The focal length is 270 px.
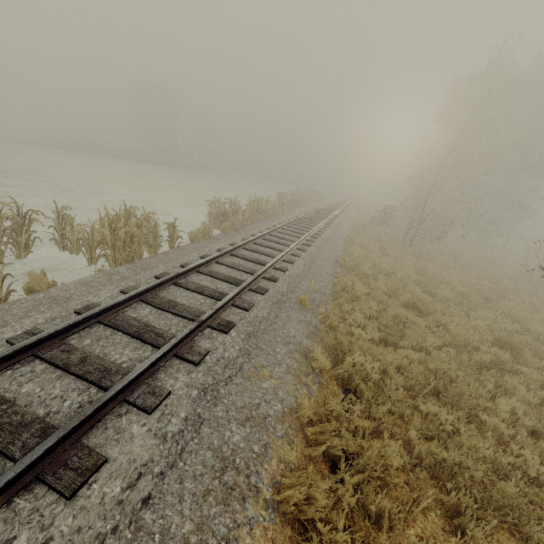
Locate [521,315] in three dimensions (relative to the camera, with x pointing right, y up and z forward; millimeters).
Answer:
(9029, -1584, 9844)

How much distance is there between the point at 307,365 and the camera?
5168mm

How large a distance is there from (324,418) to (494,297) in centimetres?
1115

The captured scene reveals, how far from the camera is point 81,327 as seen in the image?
4.37 meters

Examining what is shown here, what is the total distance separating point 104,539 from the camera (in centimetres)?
231

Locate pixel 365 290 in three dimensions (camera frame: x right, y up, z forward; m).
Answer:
(3.10, -0.61, 9.07)

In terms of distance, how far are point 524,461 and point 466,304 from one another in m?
7.20

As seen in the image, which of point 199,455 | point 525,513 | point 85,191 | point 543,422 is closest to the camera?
point 199,455

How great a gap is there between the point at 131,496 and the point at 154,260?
6232mm

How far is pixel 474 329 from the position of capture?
8.46m

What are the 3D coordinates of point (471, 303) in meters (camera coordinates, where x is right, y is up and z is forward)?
(7.99, -1.28, 10.91)

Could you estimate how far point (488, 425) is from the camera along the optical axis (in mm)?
4840

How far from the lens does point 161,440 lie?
10.2 ft

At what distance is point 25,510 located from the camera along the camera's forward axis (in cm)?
230

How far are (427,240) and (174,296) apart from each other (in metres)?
22.3

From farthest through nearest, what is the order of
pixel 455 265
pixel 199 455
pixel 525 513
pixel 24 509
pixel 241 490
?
pixel 455 265, pixel 525 513, pixel 199 455, pixel 241 490, pixel 24 509

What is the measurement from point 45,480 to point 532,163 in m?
33.1

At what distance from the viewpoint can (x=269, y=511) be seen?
2924mm

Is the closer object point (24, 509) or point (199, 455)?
point (24, 509)

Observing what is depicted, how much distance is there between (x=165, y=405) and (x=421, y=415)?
4615 mm

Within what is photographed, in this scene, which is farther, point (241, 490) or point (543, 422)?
point (543, 422)

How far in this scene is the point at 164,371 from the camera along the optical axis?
398cm

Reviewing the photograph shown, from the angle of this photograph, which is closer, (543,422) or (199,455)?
(199,455)
